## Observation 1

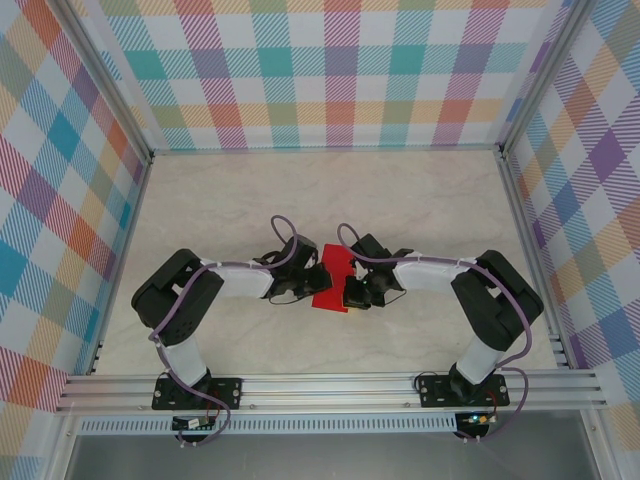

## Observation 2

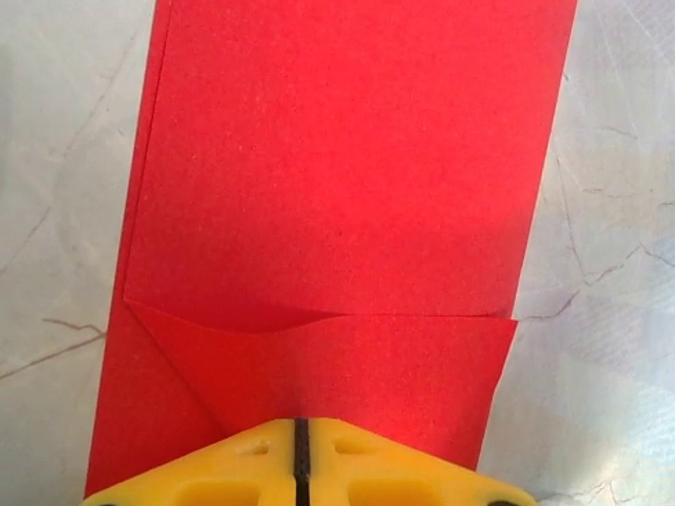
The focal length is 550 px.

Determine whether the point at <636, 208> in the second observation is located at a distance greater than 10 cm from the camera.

yes

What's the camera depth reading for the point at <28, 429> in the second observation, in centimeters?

around 6.5 cm

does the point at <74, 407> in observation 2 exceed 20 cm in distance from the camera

no

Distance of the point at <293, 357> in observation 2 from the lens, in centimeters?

around 9.1 cm

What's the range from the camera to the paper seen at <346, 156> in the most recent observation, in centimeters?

around 9.0 cm

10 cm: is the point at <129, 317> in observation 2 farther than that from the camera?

no

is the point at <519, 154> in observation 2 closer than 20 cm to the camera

yes

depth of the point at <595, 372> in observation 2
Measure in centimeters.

around 17.5 cm

